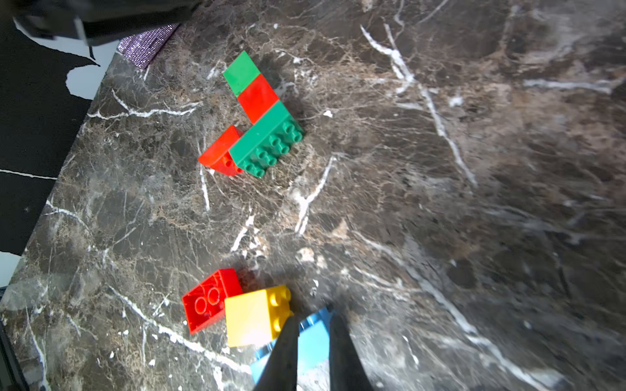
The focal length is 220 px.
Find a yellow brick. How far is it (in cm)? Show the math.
Pixel: (257, 311)
Edge pixels: (226, 320), (292, 312)
Span in the image = sqrt((292 - 226)**2 + (320 - 312)**2) = 66 px
Real span ~ 5.1 cm
Depth = focal length * real span / span in the image = 220 * 5.1 / 66 = 17.0 cm
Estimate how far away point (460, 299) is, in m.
0.141
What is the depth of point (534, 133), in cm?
14.4
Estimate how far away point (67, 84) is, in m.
0.406
